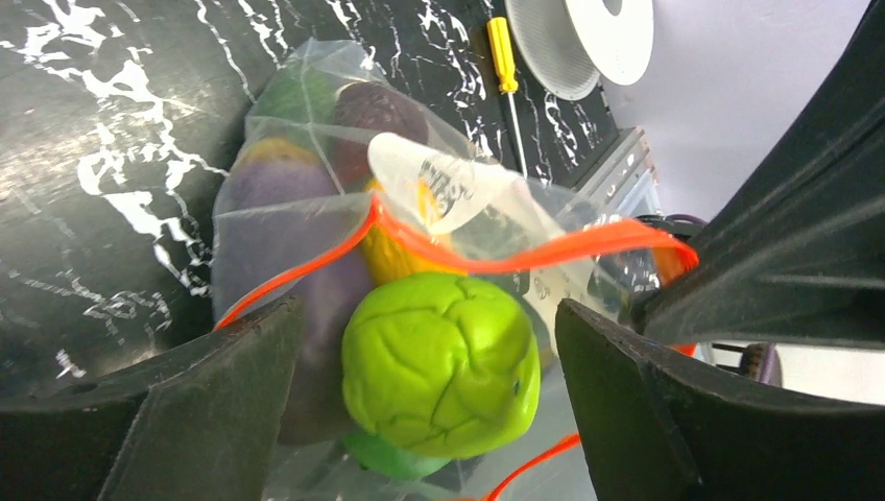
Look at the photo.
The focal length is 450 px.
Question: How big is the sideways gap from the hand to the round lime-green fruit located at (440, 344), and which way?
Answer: 0.2 inches right

